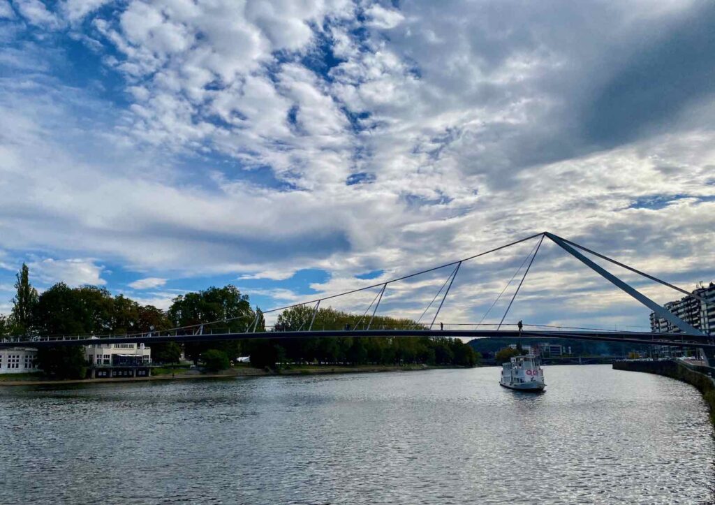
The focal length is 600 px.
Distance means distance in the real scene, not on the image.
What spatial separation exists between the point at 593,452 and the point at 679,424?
15.3 meters

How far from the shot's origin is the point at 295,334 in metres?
73.6

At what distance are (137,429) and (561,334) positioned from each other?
43.5m

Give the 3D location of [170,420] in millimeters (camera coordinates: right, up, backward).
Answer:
(-14826, -13357, -47312)

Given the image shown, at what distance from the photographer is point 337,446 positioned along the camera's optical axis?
1368 inches

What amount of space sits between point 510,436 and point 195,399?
40436 millimetres

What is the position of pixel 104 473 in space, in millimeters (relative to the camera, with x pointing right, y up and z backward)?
(-11790, -10278, -27766)

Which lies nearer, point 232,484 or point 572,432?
point 232,484

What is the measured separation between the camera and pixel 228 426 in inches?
1722

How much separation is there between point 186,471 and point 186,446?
714cm

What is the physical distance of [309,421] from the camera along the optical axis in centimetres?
4622

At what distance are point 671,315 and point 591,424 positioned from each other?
976 inches

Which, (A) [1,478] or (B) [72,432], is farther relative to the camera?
(B) [72,432]

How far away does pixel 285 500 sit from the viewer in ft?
75.2

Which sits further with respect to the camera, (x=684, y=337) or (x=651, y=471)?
(x=684, y=337)

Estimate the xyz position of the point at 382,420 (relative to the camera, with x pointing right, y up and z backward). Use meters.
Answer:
(1.93, -13.07, -46.50)

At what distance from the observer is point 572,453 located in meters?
31.9

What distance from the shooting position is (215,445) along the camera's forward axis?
116ft

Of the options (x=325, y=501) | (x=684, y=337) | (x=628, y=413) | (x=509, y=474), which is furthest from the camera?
(x=684, y=337)

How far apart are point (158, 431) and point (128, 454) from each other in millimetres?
9055

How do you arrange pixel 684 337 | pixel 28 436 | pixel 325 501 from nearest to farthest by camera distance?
pixel 325 501, pixel 28 436, pixel 684 337

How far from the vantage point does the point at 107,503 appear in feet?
73.9

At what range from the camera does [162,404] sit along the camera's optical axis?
61344mm
